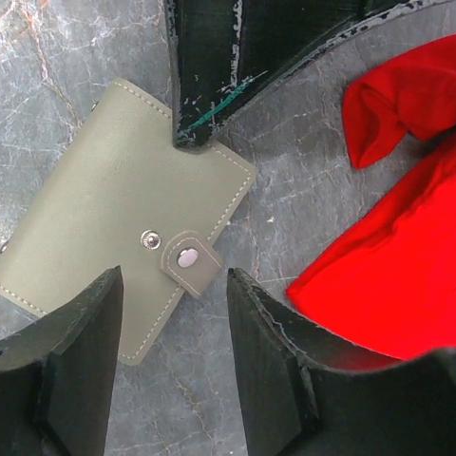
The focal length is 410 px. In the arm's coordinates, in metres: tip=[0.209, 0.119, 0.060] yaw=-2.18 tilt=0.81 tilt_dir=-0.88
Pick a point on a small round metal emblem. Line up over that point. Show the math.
Small round metal emblem: at (151, 239)
Where the gripper would land: (153, 258)
Error right in the image ~ -0.001 m
Error up in the image ~ 0.009 m
Image right, in the arm's axes = (cos(yaw), sin(yaw)) = (cos(-2.18), sin(-2.18)) = (-0.572, -0.820)
Image up, in the arm's axes = (-sin(yaw), cos(yaw)) = (0.820, -0.572)
Move = error right * image right + error up * image up = -0.001 * (-0.572, -0.820) + 0.009 * (0.820, -0.572) = (0.008, -0.004) m
New position = tip + move = (0.209, 0.119) + (0.008, -0.004) = (0.217, 0.115) m
Length of the move = sqrt(0.008**2 + (-0.004)**2) = 0.009 m
Already lined up (within 0.02 m)? 0.009 < 0.02, so yes
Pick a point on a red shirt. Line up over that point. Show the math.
Red shirt: at (419, 285)
Where the gripper would land: (153, 258)
Error right in the image ~ 0.157 m
Error up in the image ~ -0.024 m
Image right, in the arm's axes = (cos(yaw), sin(yaw)) = (cos(-2.18), sin(-2.18)) = (-0.572, -0.820)
Image up, in the arm's axes = (-sin(yaw), cos(yaw)) = (0.820, -0.572)
Move = error right * image right + error up * image up = 0.157 * (-0.572, -0.820) + (-0.024) * (0.820, -0.572) = (-0.109, -0.115) m
New position = tip + move = (0.209, 0.119) + (-0.109, -0.115) = (0.100, 0.004) m
Length of the move = sqrt((-0.109)**2 + (-0.115)**2) = 0.158 m
Already lined up (within 0.02 m)? 0.158 >= 0.02, so no
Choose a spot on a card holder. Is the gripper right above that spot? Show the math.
Card holder: at (131, 209)
Where the gripper would land: (153, 258)
Error right in the image ~ -0.010 m
Error up in the image ~ 0.023 m
Image right, in the arm's axes = (cos(yaw), sin(yaw)) = (cos(-2.18), sin(-2.18)) = (-0.572, -0.820)
Image up, in the arm's axes = (-sin(yaw), cos(yaw)) = (0.820, -0.572)
Move = error right * image right + error up * image up = -0.010 * (-0.572, -0.820) + 0.023 * (0.820, -0.572) = (0.025, -0.005) m
New position = tip + move = (0.209, 0.119) + (0.025, -0.005) = (0.234, 0.114) m
Length of the move = sqrt(0.025**2 + (-0.005)**2) = 0.025 m
Lined up (within 0.02 m)? 0.025 >= 0.02, so no
